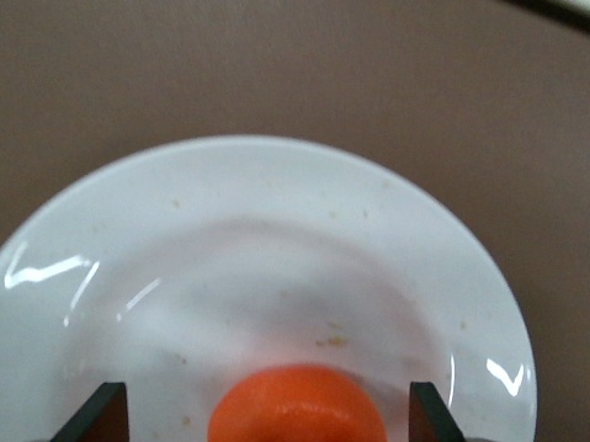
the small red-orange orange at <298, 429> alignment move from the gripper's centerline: right 1.0 cm, down 1.2 cm
